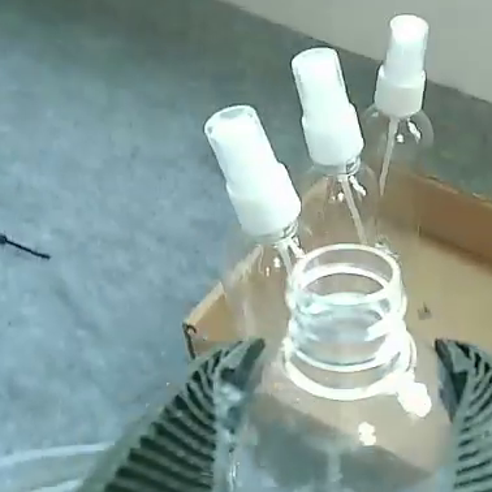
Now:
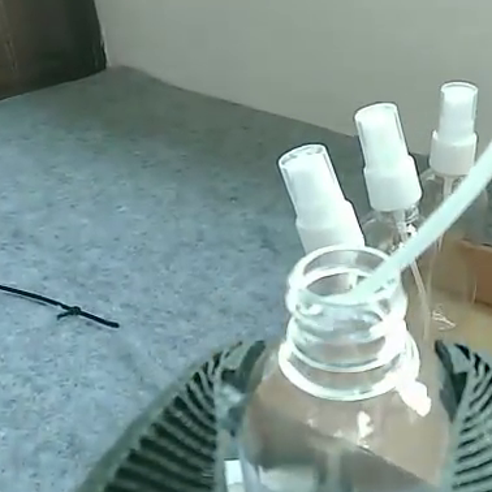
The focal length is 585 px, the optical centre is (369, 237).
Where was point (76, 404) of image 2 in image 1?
[12, 345]
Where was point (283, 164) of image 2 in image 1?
[210, 132]
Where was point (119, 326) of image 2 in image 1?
[50, 256]
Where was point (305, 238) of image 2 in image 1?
[238, 207]
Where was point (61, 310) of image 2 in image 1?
out of view
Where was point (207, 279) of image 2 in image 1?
[144, 202]
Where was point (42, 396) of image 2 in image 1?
out of view
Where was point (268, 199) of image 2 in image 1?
[209, 108]
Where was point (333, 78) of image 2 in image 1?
out of view
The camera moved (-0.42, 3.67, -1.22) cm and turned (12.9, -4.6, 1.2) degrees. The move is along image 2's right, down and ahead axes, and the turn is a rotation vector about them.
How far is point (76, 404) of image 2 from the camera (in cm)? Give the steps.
Same point in image 1: (12, 345)
Lens distortion: small
Corrected for the turn = (12, 345) rotated by (-12.9, 4.6, -1.2) degrees = (55, 489)
Disparity in y = 489 − 404 = 85 px
Pixels from centre = 489 − 237 = 252 px
Depth = (focal length × move down − pixels from centre × move ahead) ÷ disparity = (585 × 3.67 − 252 × (-1.22)) ÷ 85 = (2146.95 − (-307.44)) ÷ 85 = 2454.39 ÷ 85 = 28.9 cm
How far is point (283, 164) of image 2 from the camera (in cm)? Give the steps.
Same point in image 1: (210, 132)
Lens distortion: small
Corrected for the turn = (210, 132) rotated by (-12.9, 4.6, -1.2) degrees = (261, 268)
Disparity in y = 268 − 164 = 104 px
Pixels from centre = 268 − 237 = 31 px
Depth = (focal length × move down − pixels from centre × move ahead) ÷ disparity = (585 × 3.67 − 31 × (-1.22)) ÷ 104 = (2146.95 − (-37.82)) ÷ 104 = 2184.77 ÷ 104 = 21.0 cm
